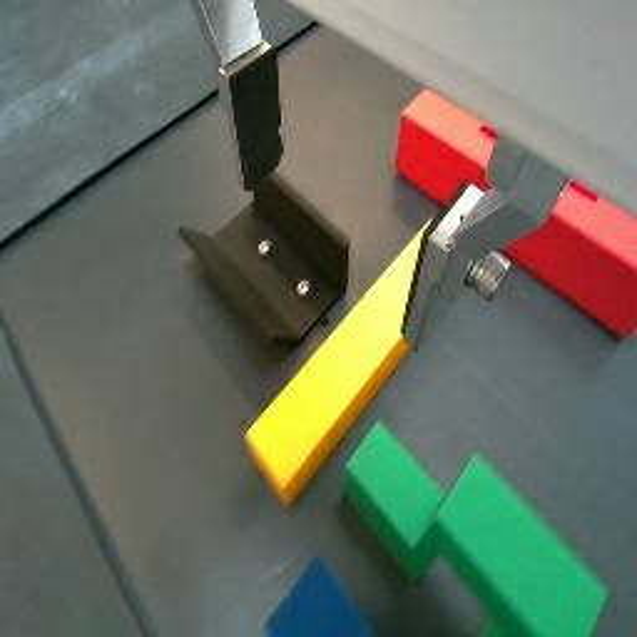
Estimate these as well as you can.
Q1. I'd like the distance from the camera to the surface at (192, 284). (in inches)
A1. approximately 13.8 inches

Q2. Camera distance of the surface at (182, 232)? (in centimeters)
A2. approximately 32.9 centimeters

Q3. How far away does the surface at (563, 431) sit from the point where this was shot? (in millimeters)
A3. approximately 281 millimeters

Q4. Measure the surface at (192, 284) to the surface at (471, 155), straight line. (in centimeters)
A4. approximately 25.9 centimeters

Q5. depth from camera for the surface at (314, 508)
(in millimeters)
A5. approximately 265 millimeters

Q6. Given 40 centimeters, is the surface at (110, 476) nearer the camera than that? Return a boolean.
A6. true

